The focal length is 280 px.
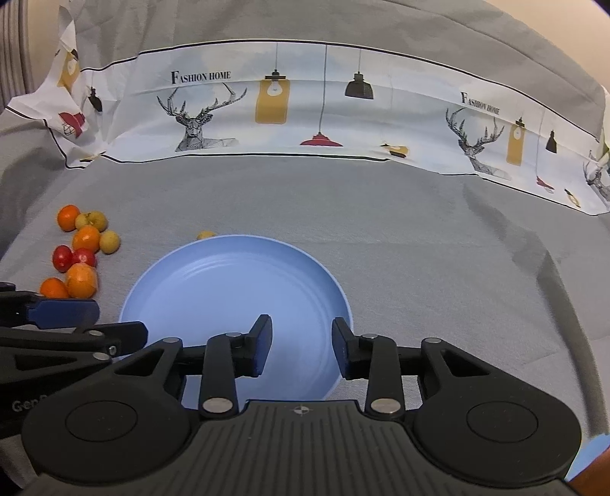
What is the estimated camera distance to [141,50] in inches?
16.23

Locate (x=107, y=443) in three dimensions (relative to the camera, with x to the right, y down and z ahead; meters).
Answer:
(-0.039, 0.037, 0.037)

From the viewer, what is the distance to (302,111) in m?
0.513

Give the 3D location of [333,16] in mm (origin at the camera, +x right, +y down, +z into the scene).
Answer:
(61, -480, 420)

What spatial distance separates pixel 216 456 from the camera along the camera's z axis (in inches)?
1.63

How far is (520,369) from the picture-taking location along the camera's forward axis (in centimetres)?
21.7

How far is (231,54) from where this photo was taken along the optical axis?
18.00 inches

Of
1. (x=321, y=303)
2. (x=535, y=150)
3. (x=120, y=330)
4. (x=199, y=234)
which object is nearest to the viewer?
(x=120, y=330)

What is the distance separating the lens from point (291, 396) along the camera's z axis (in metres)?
0.200

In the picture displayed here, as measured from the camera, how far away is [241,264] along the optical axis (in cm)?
28.7

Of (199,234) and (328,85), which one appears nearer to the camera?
(199,234)

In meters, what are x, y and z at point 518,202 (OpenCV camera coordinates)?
(0.444, -0.110, 0.456)

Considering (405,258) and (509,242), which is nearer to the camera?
(405,258)

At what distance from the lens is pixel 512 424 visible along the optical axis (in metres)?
0.041

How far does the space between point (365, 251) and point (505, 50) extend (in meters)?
0.665

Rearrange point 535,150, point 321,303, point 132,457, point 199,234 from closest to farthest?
point 132,457, point 321,303, point 199,234, point 535,150

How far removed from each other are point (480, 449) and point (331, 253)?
28.5 cm

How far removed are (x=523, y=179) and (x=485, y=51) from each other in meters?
0.335

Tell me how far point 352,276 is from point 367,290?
22mm

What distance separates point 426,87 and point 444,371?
616 mm

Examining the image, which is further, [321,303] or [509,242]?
[509,242]

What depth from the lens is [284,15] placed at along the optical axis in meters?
0.417

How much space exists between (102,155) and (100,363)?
1.651 ft
